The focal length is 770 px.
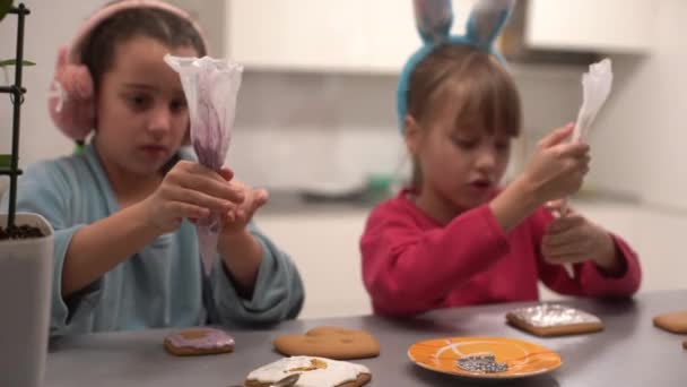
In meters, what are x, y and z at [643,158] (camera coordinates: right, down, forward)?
(1.16, -0.13, 2.97)

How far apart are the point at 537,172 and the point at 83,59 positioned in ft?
2.31

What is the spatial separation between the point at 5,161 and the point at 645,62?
9.08 feet

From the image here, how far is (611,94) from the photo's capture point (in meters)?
3.13

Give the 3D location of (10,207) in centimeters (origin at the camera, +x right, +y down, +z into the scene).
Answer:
(-27, 1, 63)

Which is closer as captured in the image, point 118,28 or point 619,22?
point 118,28

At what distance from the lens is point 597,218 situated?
2.82 m

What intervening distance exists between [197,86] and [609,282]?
2.42ft

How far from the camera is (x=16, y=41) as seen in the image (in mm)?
638

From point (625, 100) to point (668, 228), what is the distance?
1.89ft

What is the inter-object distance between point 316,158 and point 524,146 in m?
0.86

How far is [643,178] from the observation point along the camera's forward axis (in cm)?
297

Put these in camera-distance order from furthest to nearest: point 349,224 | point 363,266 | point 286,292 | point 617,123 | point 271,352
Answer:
1. point 617,123
2. point 349,224
3. point 363,266
4. point 286,292
5. point 271,352

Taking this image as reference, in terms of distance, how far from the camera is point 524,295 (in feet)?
4.34

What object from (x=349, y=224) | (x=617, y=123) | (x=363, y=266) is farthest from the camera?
(x=617, y=123)

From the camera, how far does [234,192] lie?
80cm

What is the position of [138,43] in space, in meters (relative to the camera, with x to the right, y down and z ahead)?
(-0.31, -0.22, 1.15)

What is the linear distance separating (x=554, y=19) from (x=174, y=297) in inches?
82.8

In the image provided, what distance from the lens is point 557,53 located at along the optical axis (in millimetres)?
3221

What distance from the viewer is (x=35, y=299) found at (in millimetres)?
614

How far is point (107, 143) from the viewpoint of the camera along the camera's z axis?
1.16 m

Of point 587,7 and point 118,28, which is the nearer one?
point 118,28

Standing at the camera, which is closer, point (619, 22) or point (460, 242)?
point (460, 242)
